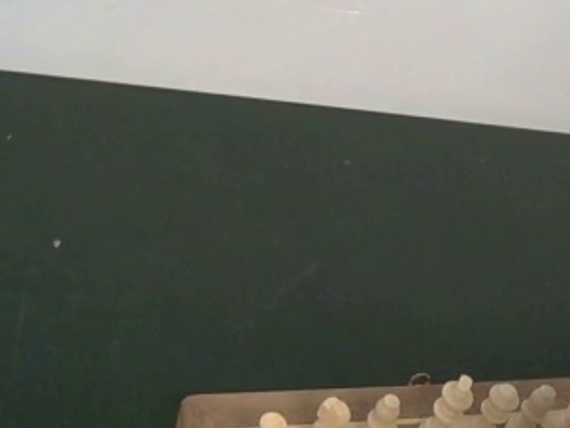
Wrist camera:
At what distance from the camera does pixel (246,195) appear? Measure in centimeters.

about 56.3 cm

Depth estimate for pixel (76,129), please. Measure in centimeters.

about 58.2 cm

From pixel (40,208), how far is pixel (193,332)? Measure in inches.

about 5.6 in

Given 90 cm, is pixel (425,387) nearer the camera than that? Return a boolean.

true

